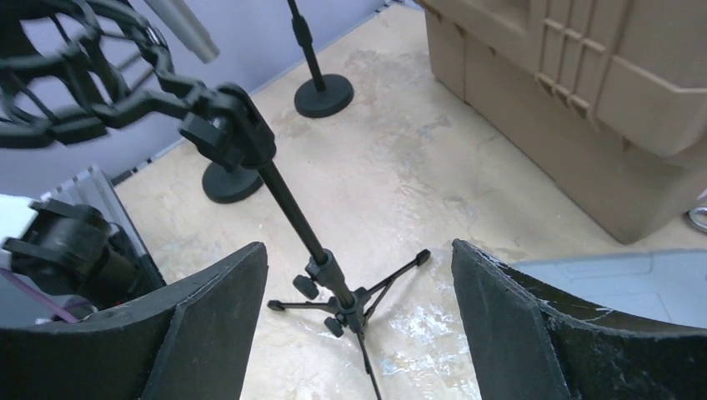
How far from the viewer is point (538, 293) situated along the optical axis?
88 mm

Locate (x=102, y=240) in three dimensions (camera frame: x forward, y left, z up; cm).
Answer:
(41.0, 29.5, -4.1)

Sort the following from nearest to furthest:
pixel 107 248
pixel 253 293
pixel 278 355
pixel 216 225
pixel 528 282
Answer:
pixel 528 282 → pixel 253 293 → pixel 278 355 → pixel 107 248 → pixel 216 225

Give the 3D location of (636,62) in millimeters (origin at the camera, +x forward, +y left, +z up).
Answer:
(208, -161, 83)

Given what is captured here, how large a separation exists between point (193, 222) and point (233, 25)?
0.398 m

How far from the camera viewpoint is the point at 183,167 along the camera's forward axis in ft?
2.047

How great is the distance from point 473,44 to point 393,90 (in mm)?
194

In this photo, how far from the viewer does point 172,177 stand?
61.2 cm

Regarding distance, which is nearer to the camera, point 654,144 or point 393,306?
point 654,144

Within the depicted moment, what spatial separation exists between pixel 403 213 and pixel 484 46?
230 millimetres

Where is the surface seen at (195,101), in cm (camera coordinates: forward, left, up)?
(15.6, 7.1, 4.5)

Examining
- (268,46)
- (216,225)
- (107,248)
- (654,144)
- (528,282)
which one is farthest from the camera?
(268,46)

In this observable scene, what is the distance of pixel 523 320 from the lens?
0.085 m

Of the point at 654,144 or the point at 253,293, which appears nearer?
the point at 253,293

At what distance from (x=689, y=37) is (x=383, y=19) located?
0.705m

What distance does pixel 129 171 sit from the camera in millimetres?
685

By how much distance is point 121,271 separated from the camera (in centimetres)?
45.4

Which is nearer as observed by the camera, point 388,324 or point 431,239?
point 388,324

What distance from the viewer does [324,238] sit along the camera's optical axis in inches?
18.80

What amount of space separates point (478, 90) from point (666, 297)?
332mm

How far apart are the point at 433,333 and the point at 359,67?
0.516m

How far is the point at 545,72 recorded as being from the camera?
11.19 inches

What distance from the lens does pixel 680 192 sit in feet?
1.047
